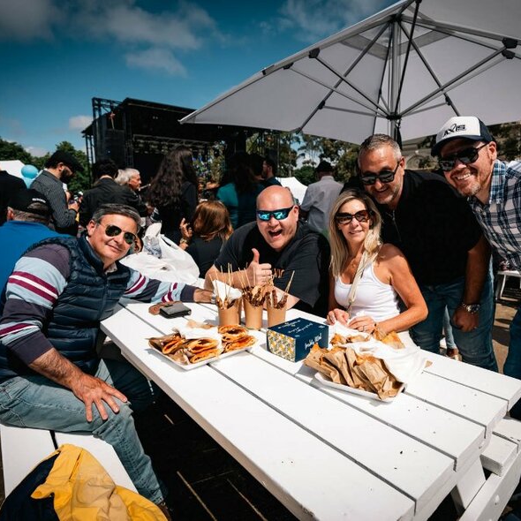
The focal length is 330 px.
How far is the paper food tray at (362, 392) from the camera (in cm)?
127.5
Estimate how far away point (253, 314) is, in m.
1.90
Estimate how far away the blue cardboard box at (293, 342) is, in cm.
157.9
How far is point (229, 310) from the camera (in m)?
1.91
